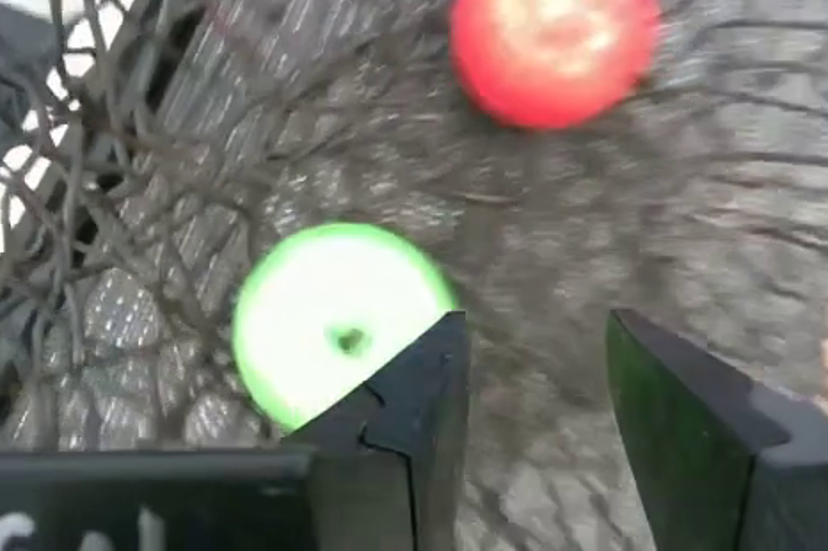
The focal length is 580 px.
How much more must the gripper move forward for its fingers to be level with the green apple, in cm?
7.6 cm.
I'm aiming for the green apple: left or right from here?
Left.
